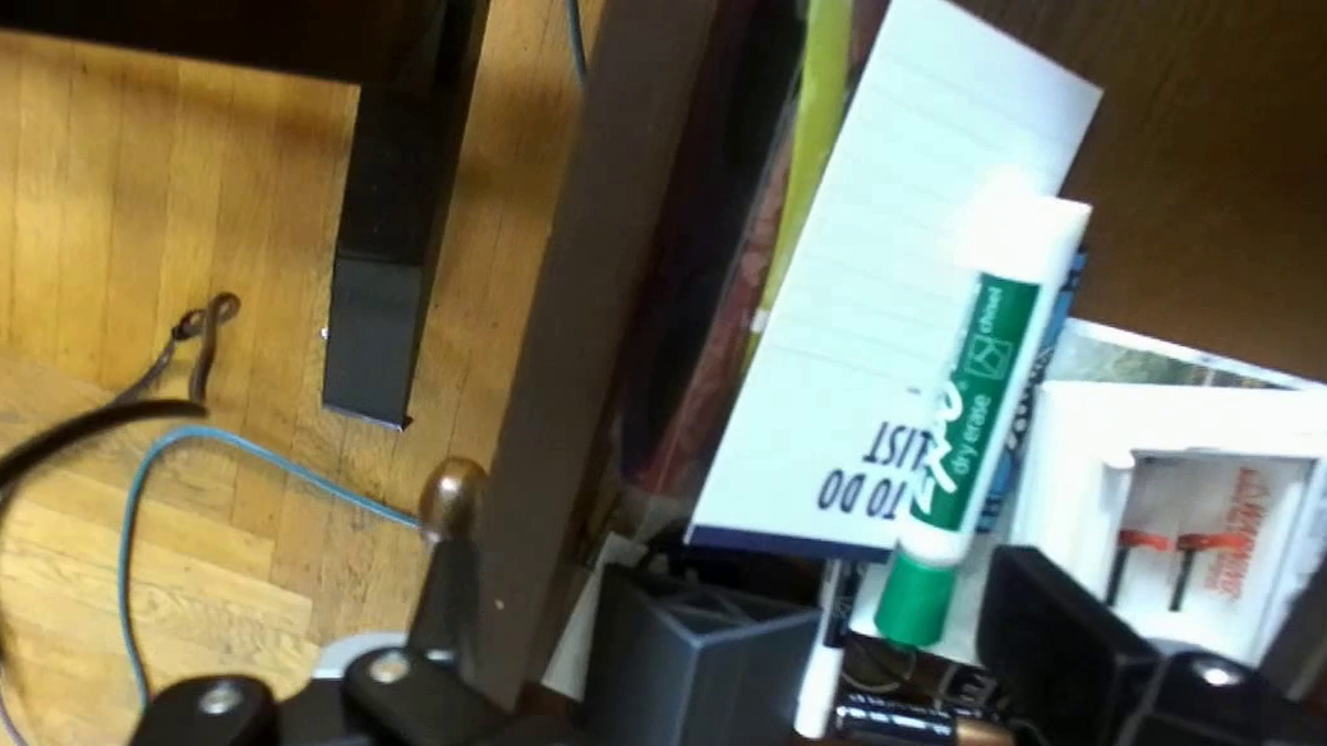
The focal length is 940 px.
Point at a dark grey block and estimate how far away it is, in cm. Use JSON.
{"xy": [710, 664], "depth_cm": 24.3}
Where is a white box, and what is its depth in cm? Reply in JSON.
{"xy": [1170, 511], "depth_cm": 21.6}
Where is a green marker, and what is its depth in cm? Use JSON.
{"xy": [970, 417], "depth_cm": 22.5}
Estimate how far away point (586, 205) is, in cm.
17.8
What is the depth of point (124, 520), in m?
0.97
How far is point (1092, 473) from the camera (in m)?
0.21
